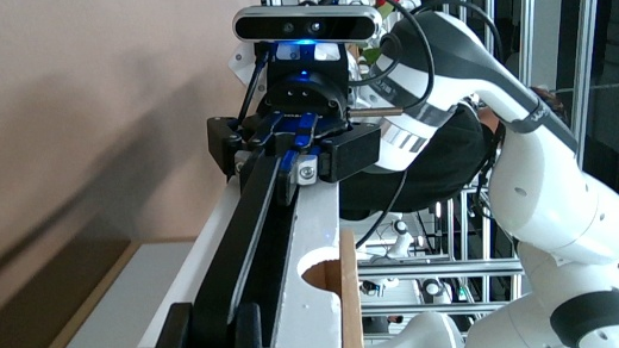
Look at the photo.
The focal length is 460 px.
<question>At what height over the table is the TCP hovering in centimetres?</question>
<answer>15.6 centimetres</answer>
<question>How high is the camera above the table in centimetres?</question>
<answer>20.7 centimetres</answer>
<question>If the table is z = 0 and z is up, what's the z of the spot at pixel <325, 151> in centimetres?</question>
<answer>19.5 centimetres</answer>
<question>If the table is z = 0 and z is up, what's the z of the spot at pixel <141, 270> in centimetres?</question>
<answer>3.0 centimetres</answer>
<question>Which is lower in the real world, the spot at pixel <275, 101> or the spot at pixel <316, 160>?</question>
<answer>the spot at pixel <275, 101></answer>
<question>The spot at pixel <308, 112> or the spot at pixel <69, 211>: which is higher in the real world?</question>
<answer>the spot at pixel <308, 112></answer>
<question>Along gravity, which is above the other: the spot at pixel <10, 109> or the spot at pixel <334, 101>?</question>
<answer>the spot at pixel <334, 101></answer>
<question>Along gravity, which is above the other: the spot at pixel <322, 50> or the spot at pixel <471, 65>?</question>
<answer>the spot at pixel <471, 65></answer>
